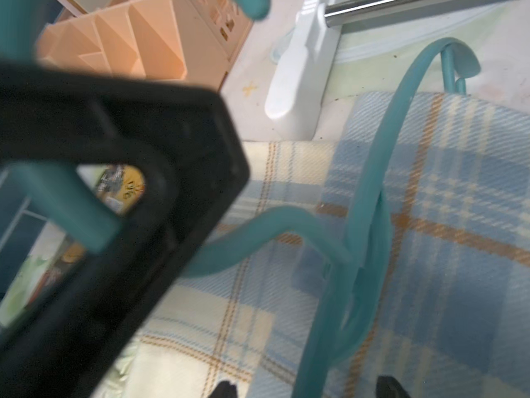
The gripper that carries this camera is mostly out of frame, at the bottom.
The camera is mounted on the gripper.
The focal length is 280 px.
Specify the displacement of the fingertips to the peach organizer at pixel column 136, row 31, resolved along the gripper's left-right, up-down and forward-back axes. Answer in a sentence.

Travel 19.5 cm to the left, 13.5 cm up and 32.5 cm forward.

